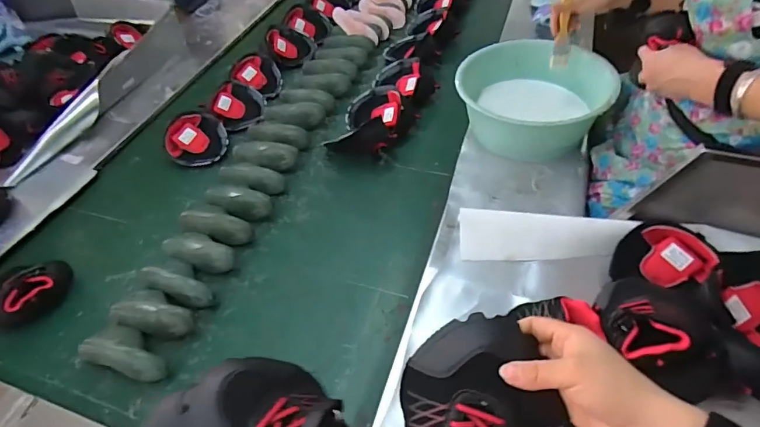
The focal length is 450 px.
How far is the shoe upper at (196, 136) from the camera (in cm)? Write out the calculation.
Edge pixels: (163, 139), (228, 139)
Actual span ≈ 15.0 cm
Span in pixels = 228 - 163 = 65 px
Distance from the camera = focal length × actual span / span in pixels = 450 × 15.0 / 65 = 103.8 cm
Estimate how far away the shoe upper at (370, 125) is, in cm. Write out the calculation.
Edge pixels: (392, 85), (342, 154)
Actual span ≈ 19.0 cm
Span in pixels = √((392 - 342)² + (154 - 85)²) = 85 px
Distance from the camera = focal length × actual span / span in pixels = 450 × 19.0 / 85 = 100.6 cm
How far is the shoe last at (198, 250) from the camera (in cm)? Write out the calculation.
Edge pixels: (166, 239), (231, 269)
Actual span ≈ 13.1 cm
Span in pixels = √((231 - 166)² + (269 - 239)²) = 72 px
Distance from the camera = focal length × actual span / span in pixels = 450 × 13.1 / 72 = 81.9 cm
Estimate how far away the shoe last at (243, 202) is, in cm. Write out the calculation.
Edge pixels: (205, 191), (273, 212)
Actual span ≈ 14.3 cm
Span in pixels = √((273 - 205)² + (212 - 191)²) = 71 px
Distance from the camera = focal length × actual span / span in pixels = 450 × 14.3 / 71 = 90.6 cm
